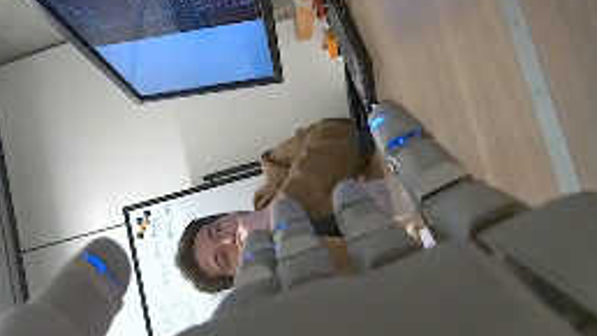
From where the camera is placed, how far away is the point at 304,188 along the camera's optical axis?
127.7 cm

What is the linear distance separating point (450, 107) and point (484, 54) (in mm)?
93

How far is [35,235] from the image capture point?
222.4 cm

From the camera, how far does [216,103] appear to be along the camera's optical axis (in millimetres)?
2264

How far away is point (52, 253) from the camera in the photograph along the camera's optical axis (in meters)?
2.215

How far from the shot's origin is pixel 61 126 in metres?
2.260

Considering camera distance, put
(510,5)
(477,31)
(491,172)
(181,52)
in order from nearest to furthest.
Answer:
1. (510,5)
2. (477,31)
3. (491,172)
4. (181,52)

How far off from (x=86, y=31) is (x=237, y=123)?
1427mm

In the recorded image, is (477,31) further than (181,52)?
No

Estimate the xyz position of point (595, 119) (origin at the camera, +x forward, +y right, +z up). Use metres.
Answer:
(0.229, 0.114, 0.018)

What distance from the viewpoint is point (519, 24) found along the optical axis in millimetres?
268

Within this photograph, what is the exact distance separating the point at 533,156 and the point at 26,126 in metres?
2.438

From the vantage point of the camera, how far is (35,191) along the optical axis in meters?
2.239

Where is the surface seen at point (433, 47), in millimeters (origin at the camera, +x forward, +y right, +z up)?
(408, 97, 83)

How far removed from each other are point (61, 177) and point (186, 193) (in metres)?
0.741

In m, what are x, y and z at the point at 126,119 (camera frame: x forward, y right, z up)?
(2.258, -0.801, 0.207)

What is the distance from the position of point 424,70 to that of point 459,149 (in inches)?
2.83

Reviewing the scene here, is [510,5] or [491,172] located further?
[491,172]

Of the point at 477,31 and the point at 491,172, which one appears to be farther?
the point at 491,172

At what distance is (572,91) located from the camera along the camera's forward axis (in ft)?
0.783

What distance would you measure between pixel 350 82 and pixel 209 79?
0.991 ft

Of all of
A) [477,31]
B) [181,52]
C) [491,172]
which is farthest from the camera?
[181,52]

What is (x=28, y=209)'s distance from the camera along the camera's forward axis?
7.332 feet
